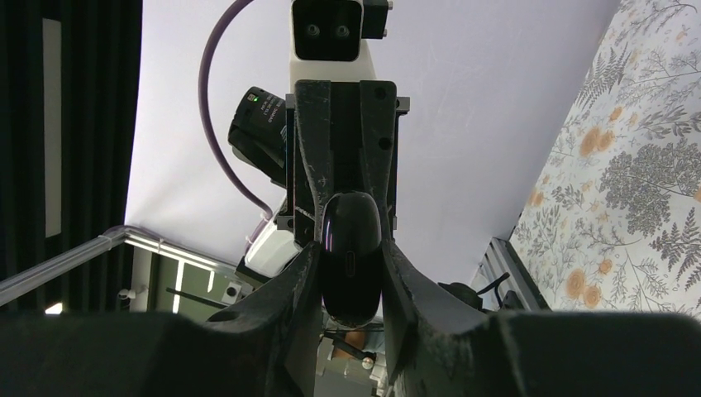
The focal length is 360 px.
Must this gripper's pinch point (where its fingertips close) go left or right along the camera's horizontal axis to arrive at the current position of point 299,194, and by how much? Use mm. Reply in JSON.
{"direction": "left", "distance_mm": 31}

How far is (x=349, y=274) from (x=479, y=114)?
27.65 inches

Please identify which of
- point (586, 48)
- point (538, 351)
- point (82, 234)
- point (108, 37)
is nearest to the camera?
point (538, 351)

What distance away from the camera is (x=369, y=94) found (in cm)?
21.1

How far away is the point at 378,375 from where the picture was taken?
1.411 metres

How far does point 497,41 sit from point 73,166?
7.777 ft

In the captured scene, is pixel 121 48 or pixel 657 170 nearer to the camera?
pixel 657 170

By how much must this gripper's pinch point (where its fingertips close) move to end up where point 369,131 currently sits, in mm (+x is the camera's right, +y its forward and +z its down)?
(9, 53, -59)

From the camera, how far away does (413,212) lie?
83.4cm

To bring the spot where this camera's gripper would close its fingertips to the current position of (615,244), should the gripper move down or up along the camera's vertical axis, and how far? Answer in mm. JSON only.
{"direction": "down", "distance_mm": 30}

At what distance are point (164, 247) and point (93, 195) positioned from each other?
1.767 metres

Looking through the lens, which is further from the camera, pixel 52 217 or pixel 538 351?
pixel 52 217

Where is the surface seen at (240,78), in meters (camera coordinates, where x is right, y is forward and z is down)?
(-0.251, 0.785, -0.274)

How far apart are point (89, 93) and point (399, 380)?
8.112 ft

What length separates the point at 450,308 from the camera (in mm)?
77

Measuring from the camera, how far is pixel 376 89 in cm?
21.3

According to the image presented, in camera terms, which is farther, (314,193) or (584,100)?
(584,100)

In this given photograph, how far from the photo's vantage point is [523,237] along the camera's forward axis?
660mm

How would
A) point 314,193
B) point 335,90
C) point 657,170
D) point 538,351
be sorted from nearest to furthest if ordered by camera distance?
1. point 538,351
2. point 314,193
3. point 335,90
4. point 657,170

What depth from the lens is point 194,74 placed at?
812 millimetres

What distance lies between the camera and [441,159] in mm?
785

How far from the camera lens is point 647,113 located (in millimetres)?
424

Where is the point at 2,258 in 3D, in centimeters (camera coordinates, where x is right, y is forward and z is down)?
(-175.9, 177.6, 28.0)

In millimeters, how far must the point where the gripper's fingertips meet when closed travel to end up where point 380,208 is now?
31

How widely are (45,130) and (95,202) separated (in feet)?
1.961

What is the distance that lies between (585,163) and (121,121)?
2489 millimetres

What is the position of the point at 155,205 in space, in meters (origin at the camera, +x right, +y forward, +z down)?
(-0.524, 0.940, 0.008)
